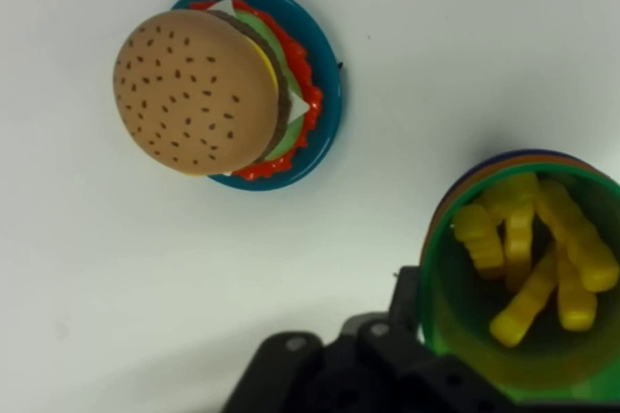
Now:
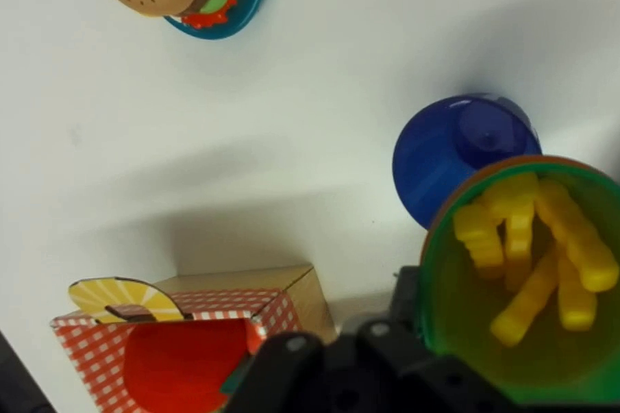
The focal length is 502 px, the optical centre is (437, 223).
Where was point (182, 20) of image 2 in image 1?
[232, 173]
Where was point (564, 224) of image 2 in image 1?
moved
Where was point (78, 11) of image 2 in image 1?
[74, 173]
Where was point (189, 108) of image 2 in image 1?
[225, 277]
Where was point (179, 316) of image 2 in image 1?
out of view
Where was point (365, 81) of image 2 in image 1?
hidden
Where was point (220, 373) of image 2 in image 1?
out of view
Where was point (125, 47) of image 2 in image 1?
[137, 211]
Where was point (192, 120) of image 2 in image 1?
[228, 291]
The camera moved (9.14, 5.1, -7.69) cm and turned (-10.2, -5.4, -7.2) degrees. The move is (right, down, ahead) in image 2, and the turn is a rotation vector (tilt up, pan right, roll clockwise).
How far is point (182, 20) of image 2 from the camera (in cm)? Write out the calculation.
Match in image 1: (232, 173)
Lens distortion: small
With the camera's turn undone = (232, 173) rotated by (10.2, 5.4, 7.2) degrees = (292, 61)
Parallax in x = 292 − 182 = 110 px
Pixels from centre = 292 − 437 = -145 px
Depth = (focal length × move right − pixels from centre × move ahead) ÷ parallax = (502 × 9.14 − (-145) × (-7.69)) ÷ 110 = (4588.28 − 1115.05) ÷ 110 = 3473.23 ÷ 110 = 31.6 cm
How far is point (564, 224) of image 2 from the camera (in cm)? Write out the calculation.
Match in image 1: it moved, so can't triangulate
Depth by eye ≈ 18.1 cm
